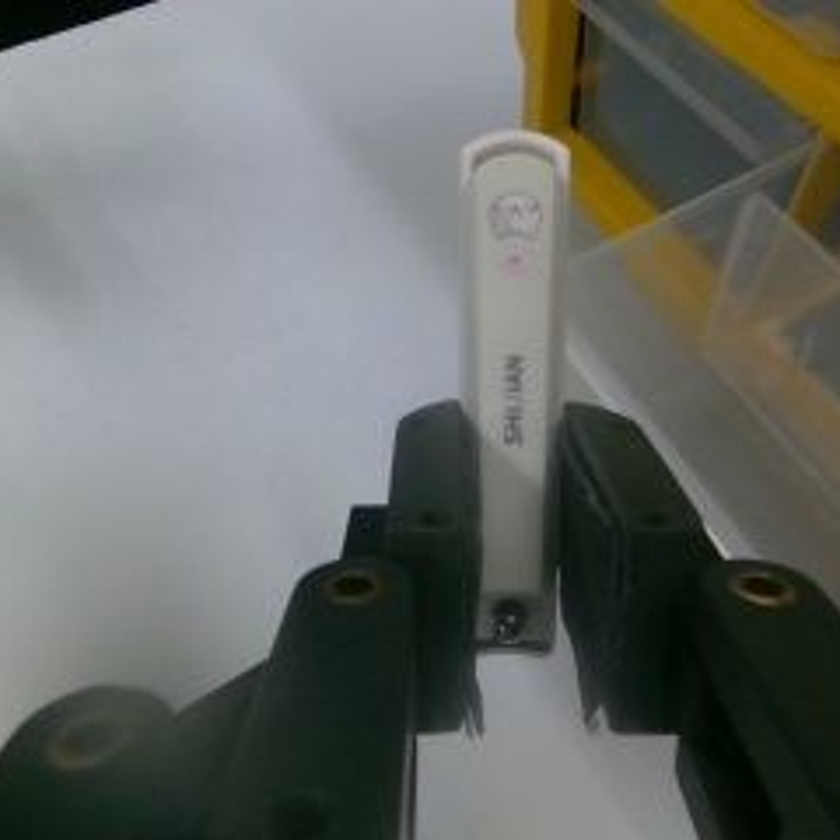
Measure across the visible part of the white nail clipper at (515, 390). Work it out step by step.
True size ≈ 1.0 cm
Edges: (467, 390), (558, 390)
Size in pixels = 558 - 467 = 91 px
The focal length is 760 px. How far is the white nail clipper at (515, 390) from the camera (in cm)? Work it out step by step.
Depth = focal length × true size / size in pixels = 760 × 1.0 / 91 = 8.4 cm
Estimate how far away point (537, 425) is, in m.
0.09
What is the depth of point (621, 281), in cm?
20.7
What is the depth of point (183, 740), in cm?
5.9
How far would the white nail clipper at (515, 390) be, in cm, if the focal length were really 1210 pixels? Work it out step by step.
Depth = focal length × true size / size in pixels = 1210 × 1.0 / 91 = 13.3 cm
